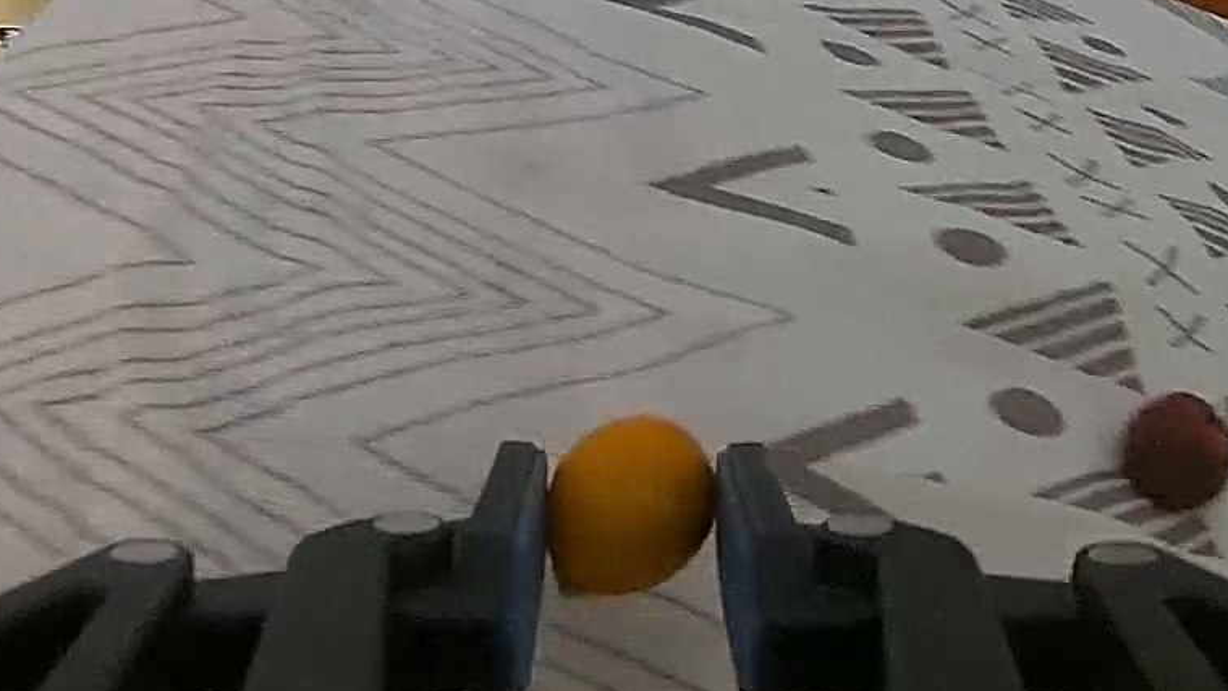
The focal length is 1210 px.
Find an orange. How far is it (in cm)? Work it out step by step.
Pixel: (635, 483)
Edge pixels: (630, 418), (630, 593)
Size in the image = 593 - 418 = 175 px
Physical size ≈ 2.0 cm
Depth = focal length × physical size / size in the image = 1210 × 2.0 / 175 = 13.8 cm
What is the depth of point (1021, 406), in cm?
24.6
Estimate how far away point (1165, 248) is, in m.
0.308
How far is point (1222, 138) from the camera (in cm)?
39.5
